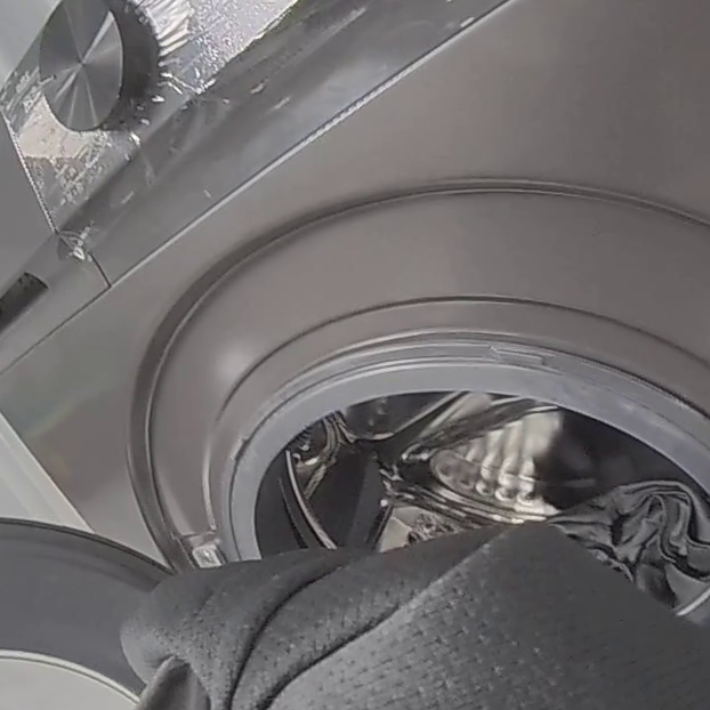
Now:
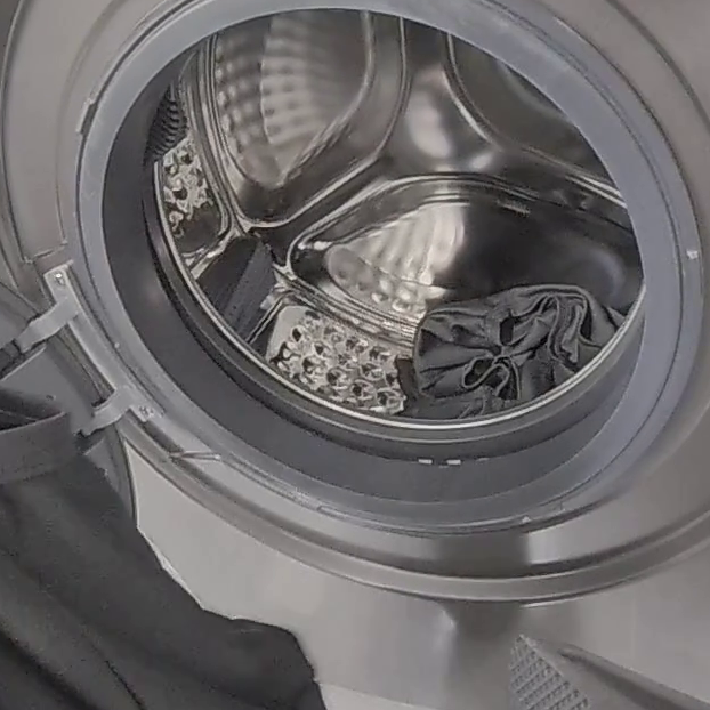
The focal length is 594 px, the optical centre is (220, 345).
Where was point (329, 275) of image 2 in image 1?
[437, 480]
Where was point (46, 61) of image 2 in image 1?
[191, 396]
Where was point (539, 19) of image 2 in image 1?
[651, 397]
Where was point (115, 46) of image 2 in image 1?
[260, 395]
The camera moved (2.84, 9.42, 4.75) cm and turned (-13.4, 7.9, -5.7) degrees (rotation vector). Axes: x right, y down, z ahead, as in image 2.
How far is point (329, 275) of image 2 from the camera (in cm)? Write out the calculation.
In image 1: (437, 480)
Lens distortion: too large to triangulate
Estimated depth ≈ 65.6 cm
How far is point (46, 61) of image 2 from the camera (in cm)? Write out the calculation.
In image 1: (191, 396)
Lens distortion: too large to triangulate
Estimated depth ≈ 28.4 cm
